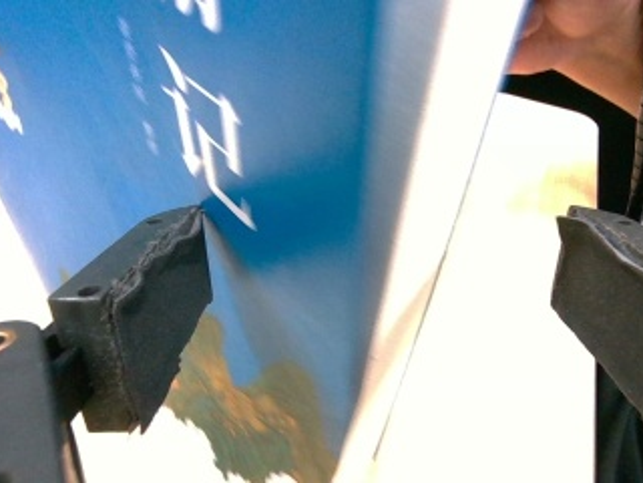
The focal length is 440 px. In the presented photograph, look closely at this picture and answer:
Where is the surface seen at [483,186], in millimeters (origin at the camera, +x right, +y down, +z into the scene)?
(122, -42, 320)

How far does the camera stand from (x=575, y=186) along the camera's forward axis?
0.32 meters

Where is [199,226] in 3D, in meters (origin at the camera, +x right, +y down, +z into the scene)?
(-0.026, -0.003, 0.097)

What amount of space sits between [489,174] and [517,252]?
87 mm

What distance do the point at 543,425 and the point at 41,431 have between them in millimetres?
197

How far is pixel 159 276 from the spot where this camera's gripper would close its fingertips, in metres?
0.06

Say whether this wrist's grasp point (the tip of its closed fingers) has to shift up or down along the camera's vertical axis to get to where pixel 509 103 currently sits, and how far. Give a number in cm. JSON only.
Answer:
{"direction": "up", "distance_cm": 14.1}

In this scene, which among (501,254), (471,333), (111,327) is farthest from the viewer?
(501,254)

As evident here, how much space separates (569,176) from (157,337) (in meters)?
0.35

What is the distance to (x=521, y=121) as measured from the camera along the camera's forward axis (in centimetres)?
39.7

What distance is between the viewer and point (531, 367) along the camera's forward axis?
0.21m

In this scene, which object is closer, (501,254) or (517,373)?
(517,373)

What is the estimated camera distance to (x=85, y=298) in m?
0.07

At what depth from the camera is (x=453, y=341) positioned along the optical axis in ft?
0.72

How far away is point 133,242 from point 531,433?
18.2 cm

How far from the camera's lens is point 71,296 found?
7.0 cm

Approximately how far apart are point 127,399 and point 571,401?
0.653ft

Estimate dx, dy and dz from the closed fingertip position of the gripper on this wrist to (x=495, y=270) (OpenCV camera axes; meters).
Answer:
(0.087, 0.016, 0.147)

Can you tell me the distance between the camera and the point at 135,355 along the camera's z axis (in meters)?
0.08

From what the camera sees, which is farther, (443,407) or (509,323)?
(509,323)

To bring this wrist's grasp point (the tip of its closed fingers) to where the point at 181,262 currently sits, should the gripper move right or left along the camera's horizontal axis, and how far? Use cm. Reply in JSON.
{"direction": "left", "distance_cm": 4.6}

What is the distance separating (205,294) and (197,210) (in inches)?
0.78

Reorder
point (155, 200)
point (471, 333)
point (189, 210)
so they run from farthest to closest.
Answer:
1. point (471, 333)
2. point (155, 200)
3. point (189, 210)

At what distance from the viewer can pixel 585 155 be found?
1.175 feet

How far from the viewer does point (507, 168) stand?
340 millimetres

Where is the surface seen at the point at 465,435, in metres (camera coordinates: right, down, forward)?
(0.062, 0.084, 0.184)

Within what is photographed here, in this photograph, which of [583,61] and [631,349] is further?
[583,61]
